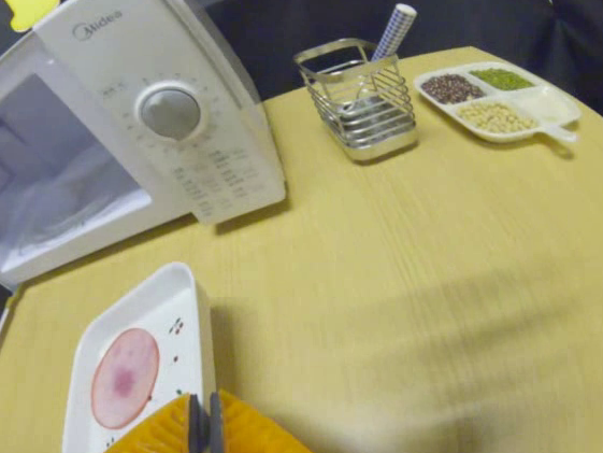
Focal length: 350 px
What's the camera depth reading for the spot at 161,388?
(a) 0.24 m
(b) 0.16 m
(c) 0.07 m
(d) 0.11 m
b

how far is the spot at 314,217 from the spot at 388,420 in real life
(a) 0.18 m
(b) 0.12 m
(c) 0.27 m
a

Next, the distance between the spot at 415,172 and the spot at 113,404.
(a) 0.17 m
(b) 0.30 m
b

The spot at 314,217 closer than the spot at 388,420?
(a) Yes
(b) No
b

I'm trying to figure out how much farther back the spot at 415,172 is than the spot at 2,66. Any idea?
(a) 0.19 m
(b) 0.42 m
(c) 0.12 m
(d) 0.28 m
c

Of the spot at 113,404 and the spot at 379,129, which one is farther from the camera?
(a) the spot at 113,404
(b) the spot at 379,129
b

